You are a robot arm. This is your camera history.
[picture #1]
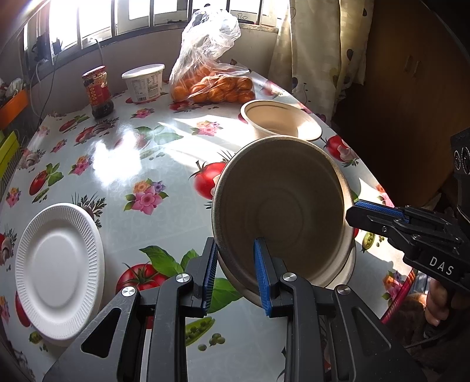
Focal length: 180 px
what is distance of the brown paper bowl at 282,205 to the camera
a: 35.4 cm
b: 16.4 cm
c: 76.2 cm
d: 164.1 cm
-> b
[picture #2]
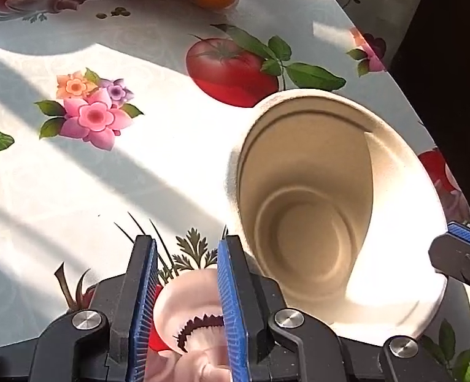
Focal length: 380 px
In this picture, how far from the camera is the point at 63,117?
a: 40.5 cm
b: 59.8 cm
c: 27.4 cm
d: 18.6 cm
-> d
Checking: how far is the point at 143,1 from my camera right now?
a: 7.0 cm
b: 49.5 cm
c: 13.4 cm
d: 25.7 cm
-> d
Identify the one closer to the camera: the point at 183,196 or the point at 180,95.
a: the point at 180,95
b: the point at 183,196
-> b
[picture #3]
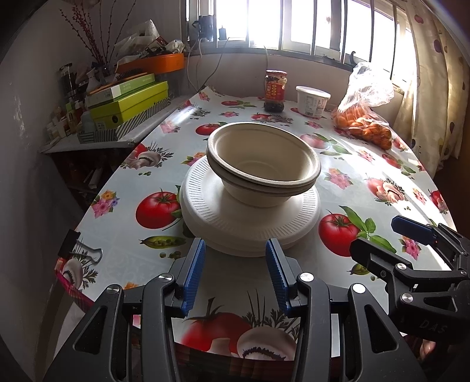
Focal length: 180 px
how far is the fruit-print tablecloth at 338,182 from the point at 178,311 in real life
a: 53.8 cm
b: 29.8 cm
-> b
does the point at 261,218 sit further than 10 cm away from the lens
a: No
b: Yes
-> b
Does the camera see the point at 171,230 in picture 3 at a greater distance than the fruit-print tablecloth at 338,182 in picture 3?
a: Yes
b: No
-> b
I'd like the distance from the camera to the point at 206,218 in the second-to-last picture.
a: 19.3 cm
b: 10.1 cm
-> a
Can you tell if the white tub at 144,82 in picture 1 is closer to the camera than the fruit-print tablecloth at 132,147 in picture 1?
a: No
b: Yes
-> a
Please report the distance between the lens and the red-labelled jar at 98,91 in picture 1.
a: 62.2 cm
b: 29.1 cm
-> b
